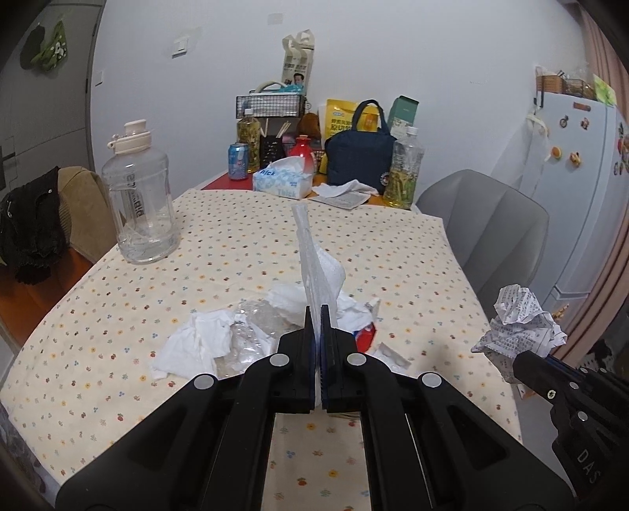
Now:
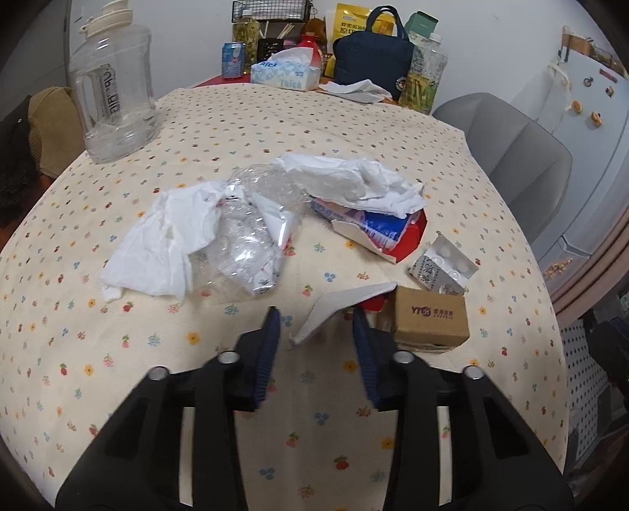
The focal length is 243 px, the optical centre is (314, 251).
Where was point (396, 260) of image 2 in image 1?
hidden
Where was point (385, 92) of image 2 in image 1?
[371, 189]
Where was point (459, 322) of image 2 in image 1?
hidden
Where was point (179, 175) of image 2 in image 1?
[199, 291]
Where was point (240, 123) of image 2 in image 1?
[244, 241]
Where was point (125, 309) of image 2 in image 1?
[169, 385]
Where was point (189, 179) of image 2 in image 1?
[207, 295]
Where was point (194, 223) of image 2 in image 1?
[216, 340]
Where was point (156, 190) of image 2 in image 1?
[183, 302]
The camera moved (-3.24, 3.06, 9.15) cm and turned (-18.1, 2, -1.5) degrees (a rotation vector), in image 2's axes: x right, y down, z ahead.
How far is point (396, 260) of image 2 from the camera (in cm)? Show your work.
Same point in image 1: hidden, so can't triangulate
Estimated depth: about 16.9 cm
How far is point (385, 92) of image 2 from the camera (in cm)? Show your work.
Same point in image 1: (371, 189)
Lens distortion: too large to triangulate
Estimated depth: about 52.1 cm
